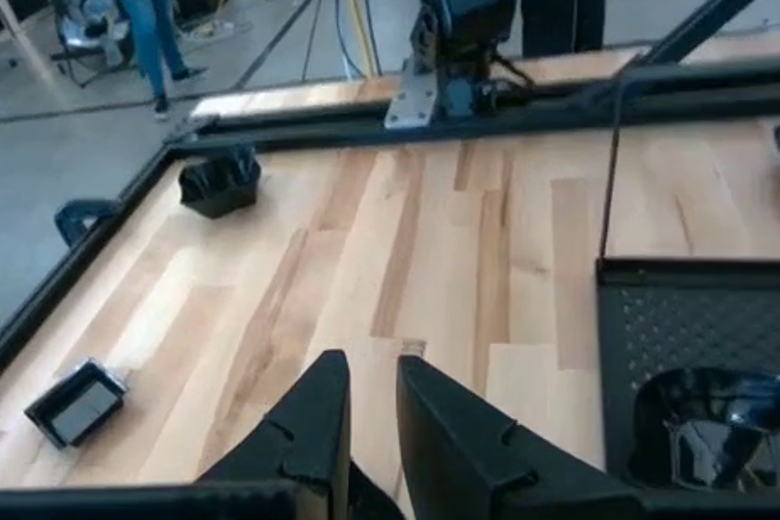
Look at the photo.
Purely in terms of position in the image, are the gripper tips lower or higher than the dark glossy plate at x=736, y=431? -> Higher
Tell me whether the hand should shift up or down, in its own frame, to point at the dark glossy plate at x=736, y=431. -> Down
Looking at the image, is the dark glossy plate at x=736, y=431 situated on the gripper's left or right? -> right
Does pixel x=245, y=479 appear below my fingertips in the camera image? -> Yes
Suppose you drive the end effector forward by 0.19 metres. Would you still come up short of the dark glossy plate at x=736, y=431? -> No
